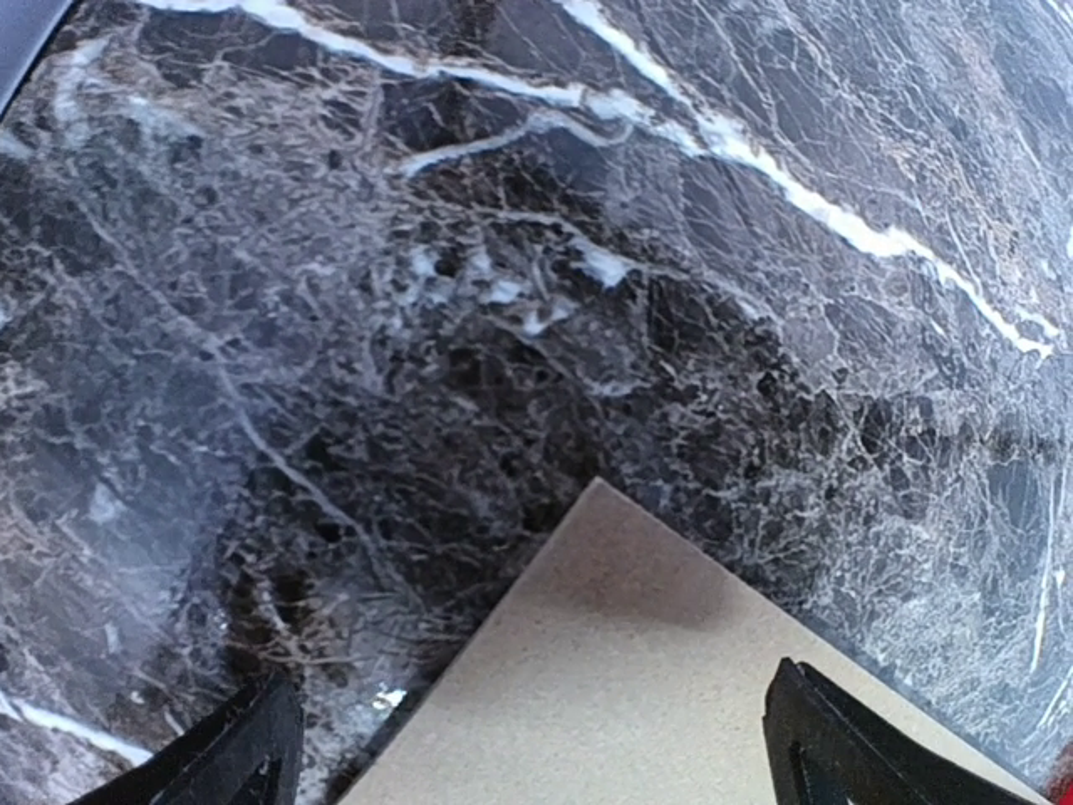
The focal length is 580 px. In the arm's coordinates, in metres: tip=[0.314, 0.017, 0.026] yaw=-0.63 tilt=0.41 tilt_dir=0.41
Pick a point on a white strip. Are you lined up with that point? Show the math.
White strip: at (124, 747)
Where the gripper would land: (520, 673)
Error right in the image ≈ -0.090 m
Error up in the image ≈ -0.021 m
Image right, in the arm's axes = (cos(yaw), sin(yaw)) = (cos(-0.63), sin(-0.63)) = (0.808, -0.589)
Image up, in the arm's axes = (-sin(yaw), cos(yaw)) = (0.589, 0.808)
Move = error right * image right + error up * image up = -0.090 * (0.808, -0.589) + (-0.021) * (0.589, 0.808) = (-0.085, 0.036) m
New position = tip + move = (0.314, 0.017) + (-0.085, 0.036) = (0.229, 0.053) m
Length of the move = sqrt((-0.085)^2 + 0.036^2) = 0.092 m
Lined up (within 0.02 m)? 0.092 >= 0.02, so no
